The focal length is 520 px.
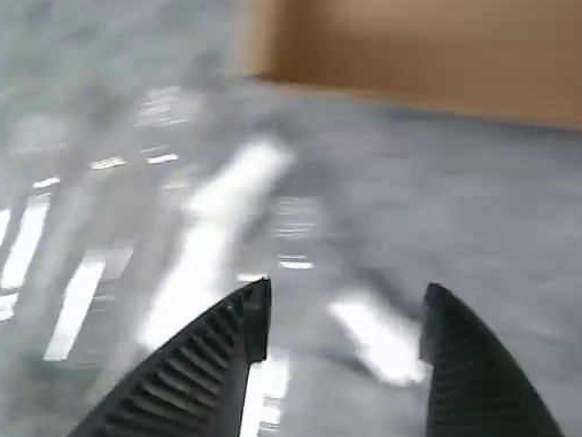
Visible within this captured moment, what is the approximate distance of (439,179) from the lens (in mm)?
198

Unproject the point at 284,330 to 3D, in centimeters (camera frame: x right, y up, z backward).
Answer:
(-0.3, -4.9, -22.8)

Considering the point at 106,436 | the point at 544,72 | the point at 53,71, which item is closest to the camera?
the point at 106,436

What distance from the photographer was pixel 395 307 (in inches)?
8.39

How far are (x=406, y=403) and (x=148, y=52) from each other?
0.610ft

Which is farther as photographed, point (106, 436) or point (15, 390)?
point (15, 390)

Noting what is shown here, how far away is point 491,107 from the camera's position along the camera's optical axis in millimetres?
191

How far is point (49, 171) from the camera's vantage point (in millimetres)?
244

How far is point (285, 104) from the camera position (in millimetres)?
213

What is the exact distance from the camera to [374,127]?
20.2cm

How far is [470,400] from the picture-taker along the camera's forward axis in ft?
0.29

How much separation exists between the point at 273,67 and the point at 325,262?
0.08 m

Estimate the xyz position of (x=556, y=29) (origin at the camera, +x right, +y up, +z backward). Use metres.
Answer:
(0.096, 0.069, -0.182)

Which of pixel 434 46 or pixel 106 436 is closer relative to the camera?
pixel 106 436

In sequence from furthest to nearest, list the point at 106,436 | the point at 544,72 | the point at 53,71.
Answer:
the point at 53,71
the point at 544,72
the point at 106,436

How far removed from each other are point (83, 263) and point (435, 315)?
0.19 metres

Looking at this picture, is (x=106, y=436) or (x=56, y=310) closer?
(x=106, y=436)

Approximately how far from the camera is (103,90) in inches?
9.28

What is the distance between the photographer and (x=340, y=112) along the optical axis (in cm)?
20.6

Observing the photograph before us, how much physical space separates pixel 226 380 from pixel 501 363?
5.3cm

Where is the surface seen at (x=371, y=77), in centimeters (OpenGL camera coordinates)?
(3.2, 5.6, -20.2)

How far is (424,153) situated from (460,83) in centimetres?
3.0

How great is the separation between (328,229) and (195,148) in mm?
68
